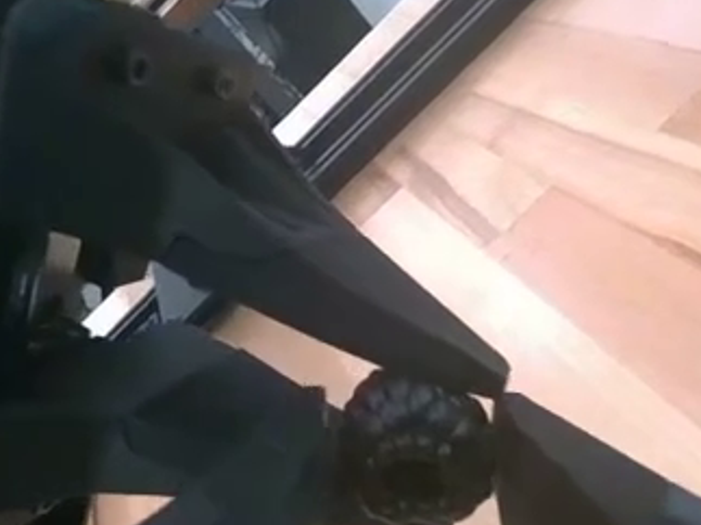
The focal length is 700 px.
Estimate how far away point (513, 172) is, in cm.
34.8
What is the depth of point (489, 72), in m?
0.42
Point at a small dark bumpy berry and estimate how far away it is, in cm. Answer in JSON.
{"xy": [415, 443], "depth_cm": 10.6}
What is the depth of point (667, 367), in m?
0.23
